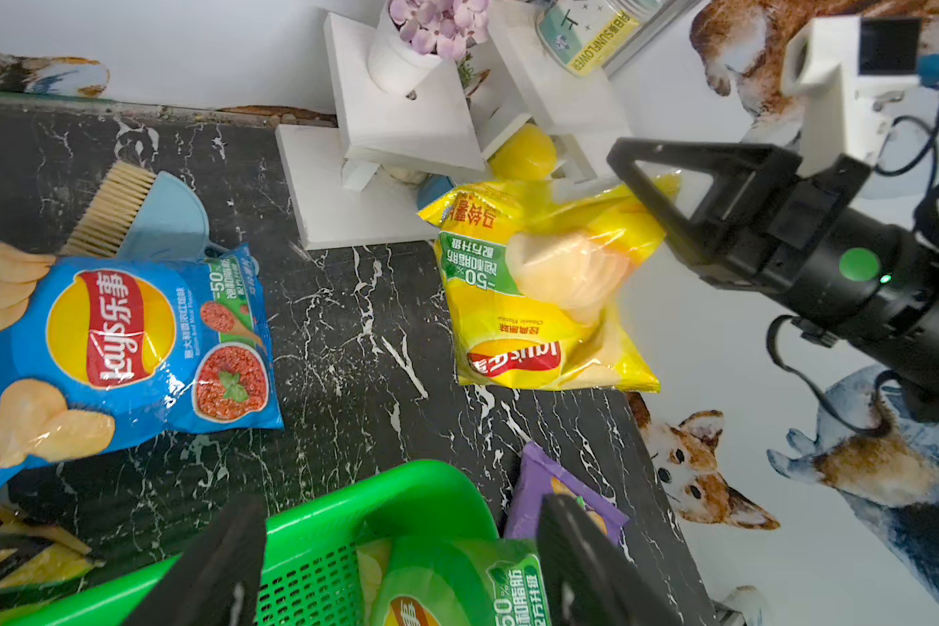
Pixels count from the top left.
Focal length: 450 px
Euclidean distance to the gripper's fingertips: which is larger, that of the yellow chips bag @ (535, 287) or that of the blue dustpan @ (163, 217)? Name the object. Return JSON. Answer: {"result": "blue dustpan"}
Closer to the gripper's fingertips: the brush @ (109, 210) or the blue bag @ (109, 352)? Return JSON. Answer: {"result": "blue bag"}
